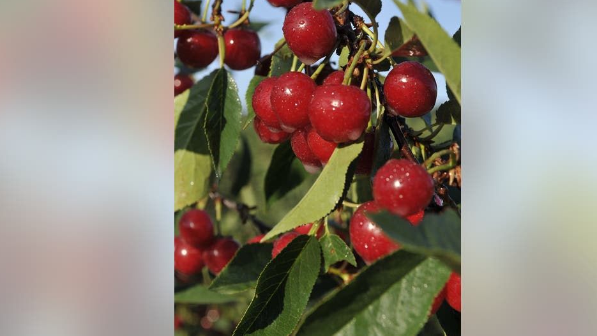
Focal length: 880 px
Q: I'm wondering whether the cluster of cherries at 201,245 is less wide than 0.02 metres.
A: nope
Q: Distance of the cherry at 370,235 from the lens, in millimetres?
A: 299 millimetres
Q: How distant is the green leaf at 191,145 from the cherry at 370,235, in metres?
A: 0.137 metres
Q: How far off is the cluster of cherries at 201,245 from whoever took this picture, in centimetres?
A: 49.5 centimetres
